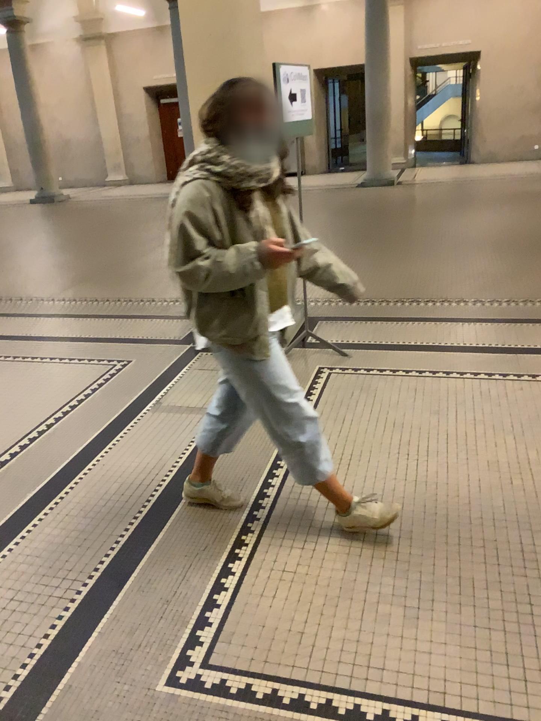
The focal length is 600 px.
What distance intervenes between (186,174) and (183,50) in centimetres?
243

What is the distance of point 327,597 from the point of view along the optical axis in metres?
2.04

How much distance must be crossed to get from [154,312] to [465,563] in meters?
3.45

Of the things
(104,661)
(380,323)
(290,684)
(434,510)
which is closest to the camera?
(290,684)

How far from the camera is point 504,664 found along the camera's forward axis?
1748mm

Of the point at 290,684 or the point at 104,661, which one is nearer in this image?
the point at 290,684

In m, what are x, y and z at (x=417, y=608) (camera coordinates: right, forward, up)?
(0.49, 1.96, -0.84)

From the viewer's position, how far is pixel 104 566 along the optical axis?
7.46 feet

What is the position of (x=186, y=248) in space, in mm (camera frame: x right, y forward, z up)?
(-266, 1905, 334)

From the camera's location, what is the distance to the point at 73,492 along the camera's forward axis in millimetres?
2764

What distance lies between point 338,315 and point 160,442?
7.01 ft

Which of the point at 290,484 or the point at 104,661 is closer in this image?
the point at 104,661

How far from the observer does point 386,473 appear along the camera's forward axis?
2.72 m

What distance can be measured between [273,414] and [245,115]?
1016mm

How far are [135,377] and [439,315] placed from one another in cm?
232

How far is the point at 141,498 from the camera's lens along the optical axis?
2676 millimetres

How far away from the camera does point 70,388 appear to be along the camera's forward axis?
391 cm

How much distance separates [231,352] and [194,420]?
1.38 metres

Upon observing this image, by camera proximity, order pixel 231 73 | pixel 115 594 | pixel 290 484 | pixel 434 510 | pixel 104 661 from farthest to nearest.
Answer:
pixel 231 73, pixel 290 484, pixel 434 510, pixel 115 594, pixel 104 661

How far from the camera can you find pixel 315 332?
4496 millimetres

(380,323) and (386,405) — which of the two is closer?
(386,405)

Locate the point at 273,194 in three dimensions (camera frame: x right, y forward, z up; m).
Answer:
(0.01, 2.09, 0.56)

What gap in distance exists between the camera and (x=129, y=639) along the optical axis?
1.94 meters
